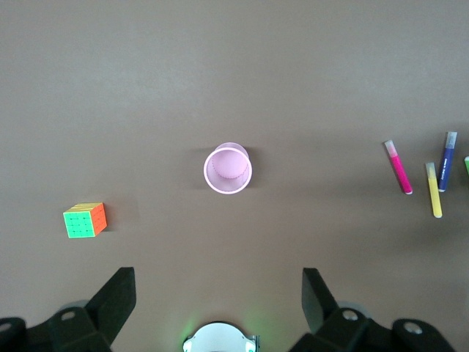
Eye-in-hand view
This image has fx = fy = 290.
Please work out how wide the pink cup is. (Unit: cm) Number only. 9.5
